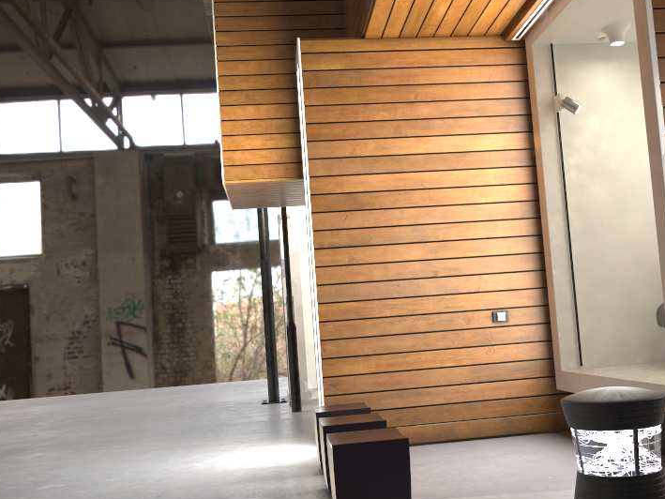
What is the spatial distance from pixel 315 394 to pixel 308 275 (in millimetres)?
1457

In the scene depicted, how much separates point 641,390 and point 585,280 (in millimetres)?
4131

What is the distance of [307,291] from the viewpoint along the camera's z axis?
33.6 feet

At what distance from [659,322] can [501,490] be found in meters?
2.20

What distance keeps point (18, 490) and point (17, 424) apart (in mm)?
5421

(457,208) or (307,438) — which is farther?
(307,438)

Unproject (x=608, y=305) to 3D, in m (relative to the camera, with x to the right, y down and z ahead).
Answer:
(2.05, 0.41, 6.04)

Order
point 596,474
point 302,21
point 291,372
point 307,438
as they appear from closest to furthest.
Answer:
point 596,474, point 307,438, point 302,21, point 291,372

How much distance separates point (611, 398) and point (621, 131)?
181 inches

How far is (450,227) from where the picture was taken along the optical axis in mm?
6200

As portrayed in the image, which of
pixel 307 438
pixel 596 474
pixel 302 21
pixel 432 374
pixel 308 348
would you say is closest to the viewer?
pixel 596 474

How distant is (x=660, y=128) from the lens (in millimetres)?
4240

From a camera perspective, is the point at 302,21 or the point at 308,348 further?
the point at 308,348

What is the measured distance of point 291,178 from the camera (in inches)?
289

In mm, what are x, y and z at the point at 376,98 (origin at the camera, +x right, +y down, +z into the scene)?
(334, -1141, 6259)

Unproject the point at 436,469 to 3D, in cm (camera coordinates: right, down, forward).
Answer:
(63, 134, 502)

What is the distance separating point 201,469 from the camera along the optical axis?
229 inches

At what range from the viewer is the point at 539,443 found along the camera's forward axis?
5684 mm

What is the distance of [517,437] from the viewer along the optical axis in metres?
6.03

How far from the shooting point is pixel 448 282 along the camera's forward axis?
6.16 metres

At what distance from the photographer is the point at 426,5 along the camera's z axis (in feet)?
18.7

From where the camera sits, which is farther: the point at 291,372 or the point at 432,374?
the point at 291,372

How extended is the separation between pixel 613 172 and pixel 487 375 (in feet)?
5.93
